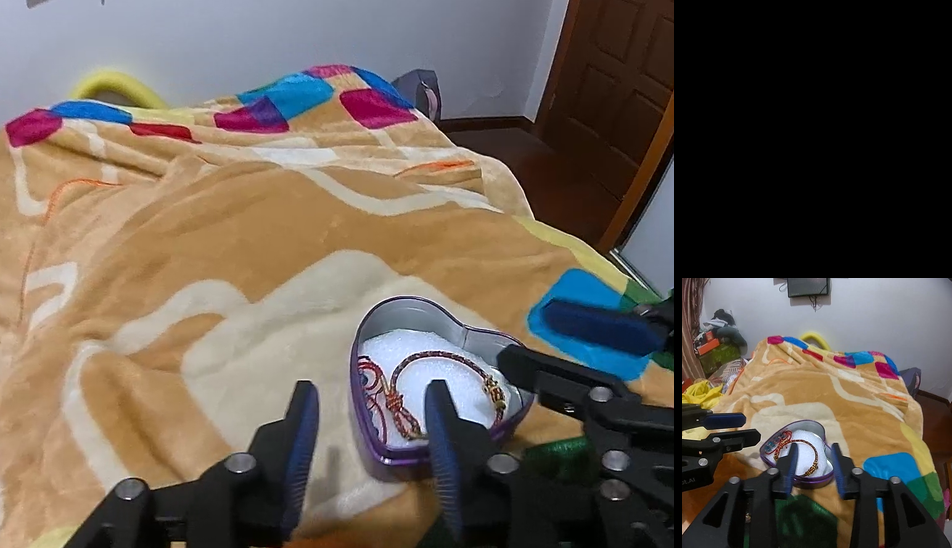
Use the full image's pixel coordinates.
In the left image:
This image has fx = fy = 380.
1. How much farther than the orange patterned blanket @ <156, 245> is the brown door @ <637, 53> from the camera in inches?
32.5
2. what is distance of the purple heart-shaped tin @ <372, 324> to the camera
Answer in inches.
8.2
3. Estimate the true distance between the purple heart-shaped tin @ <372, 324> and the orange patterned blanket @ <156, 245>. Answer in inches.
6.4
4. Does pixel <539, 1> appear closer to the camera than pixel <329, 359> in this picture? Return a boolean.
false
5. What's the distance from my viewpoint to pixel <271, 155> in inches?
20.3
